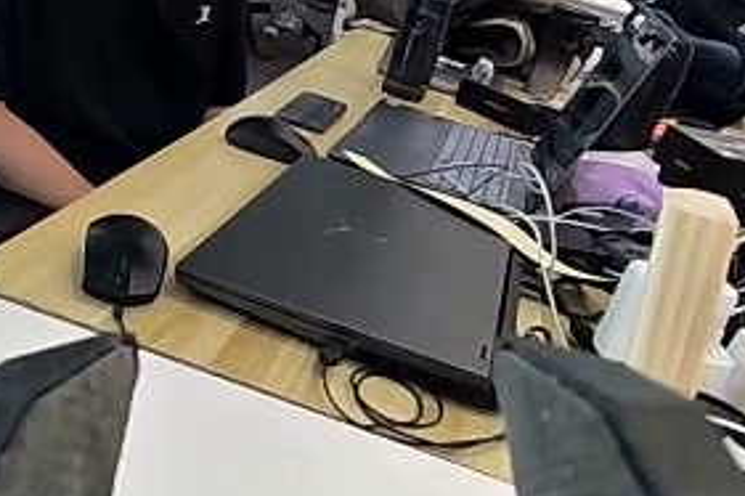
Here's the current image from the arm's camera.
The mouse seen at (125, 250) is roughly 5.8 cm across.
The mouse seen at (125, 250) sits 56.3 cm from the camera.
